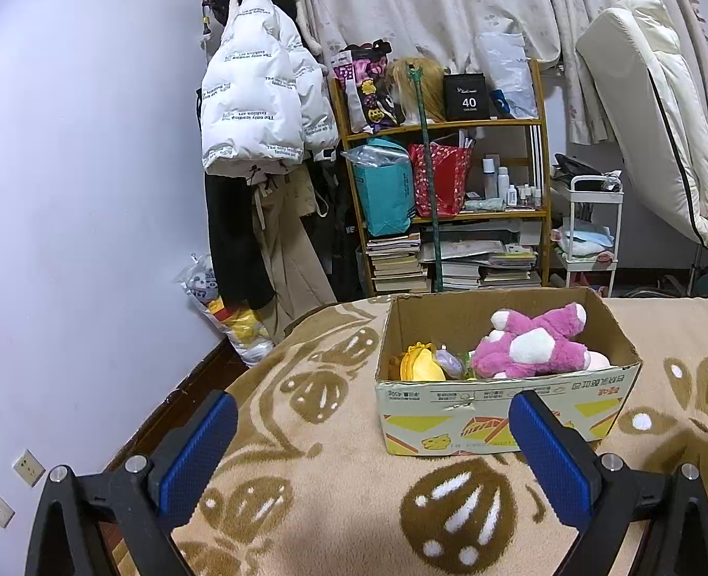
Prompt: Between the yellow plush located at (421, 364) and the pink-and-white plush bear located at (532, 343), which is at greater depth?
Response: The yellow plush

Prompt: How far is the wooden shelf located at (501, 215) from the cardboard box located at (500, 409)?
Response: ~93.0 cm

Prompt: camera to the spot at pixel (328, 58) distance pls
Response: ~104.5 cm

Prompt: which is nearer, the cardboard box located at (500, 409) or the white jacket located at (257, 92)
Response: The cardboard box

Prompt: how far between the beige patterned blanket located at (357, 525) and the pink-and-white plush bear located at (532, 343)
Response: ~23.0 cm

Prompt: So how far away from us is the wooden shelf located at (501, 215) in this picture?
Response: ~101.1 cm

